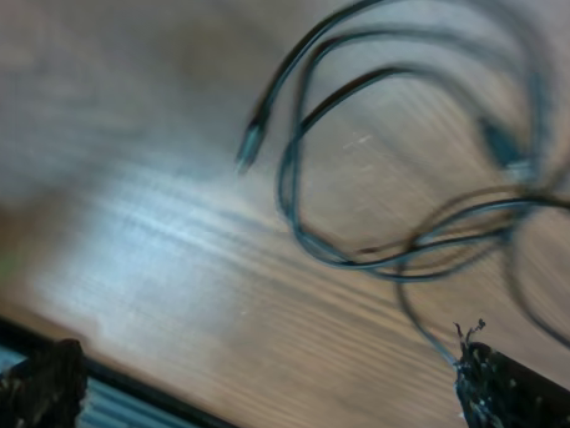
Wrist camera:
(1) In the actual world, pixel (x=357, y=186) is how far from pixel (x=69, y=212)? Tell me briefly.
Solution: Somewhere around 19.5cm.
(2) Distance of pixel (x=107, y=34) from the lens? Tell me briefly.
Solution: It's about 21.9cm away.
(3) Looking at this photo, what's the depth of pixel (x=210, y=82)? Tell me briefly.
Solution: Looks like 23.3cm.
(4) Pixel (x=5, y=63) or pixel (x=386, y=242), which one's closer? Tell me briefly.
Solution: That would be pixel (x=5, y=63).
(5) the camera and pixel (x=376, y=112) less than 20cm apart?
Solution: Nope.
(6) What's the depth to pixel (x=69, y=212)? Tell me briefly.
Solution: About 27.1cm.
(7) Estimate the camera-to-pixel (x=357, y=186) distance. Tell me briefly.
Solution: Its depth is about 26.7cm.
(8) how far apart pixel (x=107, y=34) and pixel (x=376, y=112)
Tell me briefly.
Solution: Approximately 15.8cm.
